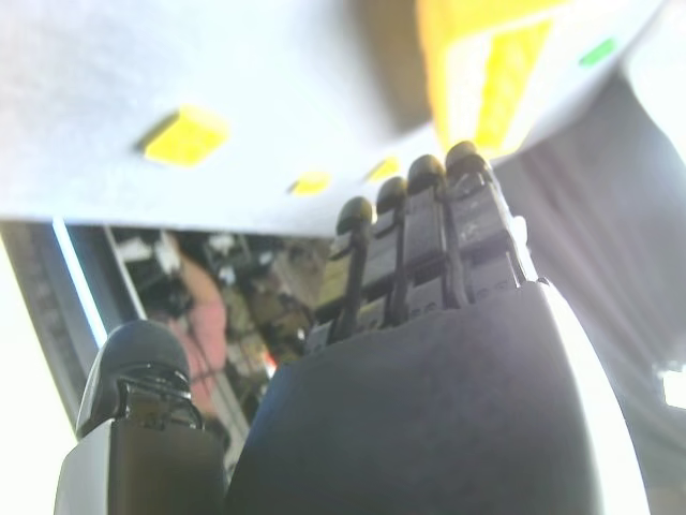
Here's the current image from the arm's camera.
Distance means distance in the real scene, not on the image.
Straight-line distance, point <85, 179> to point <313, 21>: 16.0 centimeters.
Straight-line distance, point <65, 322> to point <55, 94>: 27.4 centimeters.
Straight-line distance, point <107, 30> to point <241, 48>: 5.9 centimeters.
